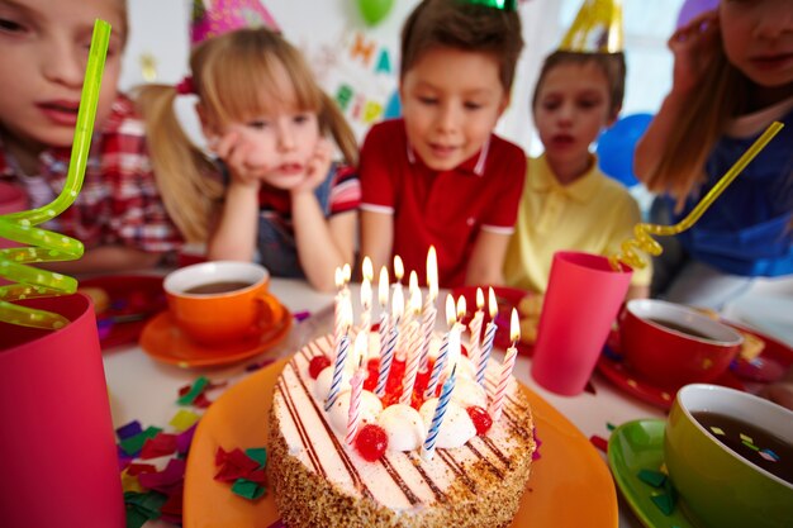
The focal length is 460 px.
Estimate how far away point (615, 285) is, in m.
0.338
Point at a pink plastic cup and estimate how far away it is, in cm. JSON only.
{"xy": [577, 319], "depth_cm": 35.0}
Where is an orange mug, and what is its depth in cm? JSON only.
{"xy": [222, 301], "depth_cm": 36.3}
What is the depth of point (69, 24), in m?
0.375
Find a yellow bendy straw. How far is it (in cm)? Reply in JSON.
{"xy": [692, 215], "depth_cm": 32.3}
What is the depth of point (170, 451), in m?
0.284
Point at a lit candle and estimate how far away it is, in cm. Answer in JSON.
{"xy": [442, 402], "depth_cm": 24.9}
